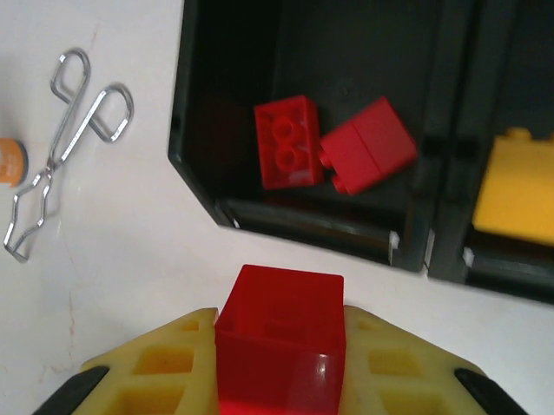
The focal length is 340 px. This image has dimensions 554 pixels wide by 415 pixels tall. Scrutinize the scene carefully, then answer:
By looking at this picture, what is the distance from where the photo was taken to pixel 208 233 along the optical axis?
0.833ft

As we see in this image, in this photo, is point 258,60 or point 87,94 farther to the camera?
point 87,94

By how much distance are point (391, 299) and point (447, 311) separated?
0.030 m

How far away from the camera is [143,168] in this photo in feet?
0.921

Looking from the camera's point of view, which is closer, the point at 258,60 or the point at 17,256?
the point at 258,60

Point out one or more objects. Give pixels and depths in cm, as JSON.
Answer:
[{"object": "yellow lego", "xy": [520, 186], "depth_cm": 13.7}, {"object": "red lego", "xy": [281, 333], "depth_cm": 7.2}]

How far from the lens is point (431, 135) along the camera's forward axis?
0.113 meters

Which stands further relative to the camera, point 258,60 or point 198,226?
point 198,226

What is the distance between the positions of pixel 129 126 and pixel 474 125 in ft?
0.856

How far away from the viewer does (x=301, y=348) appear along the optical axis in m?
0.069

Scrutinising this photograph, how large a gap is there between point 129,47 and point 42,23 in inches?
5.09

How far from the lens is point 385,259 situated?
0.165m

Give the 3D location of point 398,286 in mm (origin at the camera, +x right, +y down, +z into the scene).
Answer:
(69, 45, 195)

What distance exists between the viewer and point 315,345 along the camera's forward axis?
71 mm

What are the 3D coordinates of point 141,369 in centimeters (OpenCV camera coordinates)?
(-2.5, 3.0, 6.3)

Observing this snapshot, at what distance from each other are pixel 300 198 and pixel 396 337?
140mm

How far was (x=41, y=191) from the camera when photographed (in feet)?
1.135

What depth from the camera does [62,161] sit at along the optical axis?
325mm
